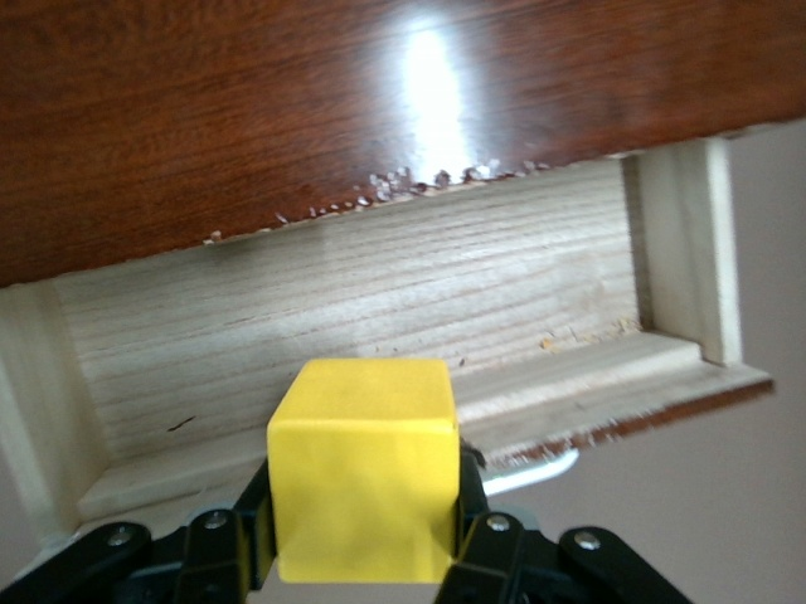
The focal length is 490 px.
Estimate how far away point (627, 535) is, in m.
0.438
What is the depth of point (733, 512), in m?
0.456
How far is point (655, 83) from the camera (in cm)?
17.2
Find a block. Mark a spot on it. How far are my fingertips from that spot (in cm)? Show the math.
Where the fingertips would meet: pixel (374, 481), depth ≈ 16.4 cm
Block: pixel (362, 428), depth ≈ 12.3 cm
Ahead = object depth - fingertip depth = 12.3 - 16.4 = -4.1 cm
Right of the fingertips ≈ 0.0 cm
Down from the fingertips ≈ -2.8 cm
Distance = √(ahead² + right² + down²) = √((-4.1)² + 0.0² + (-2.8)²) = 5.0 cm
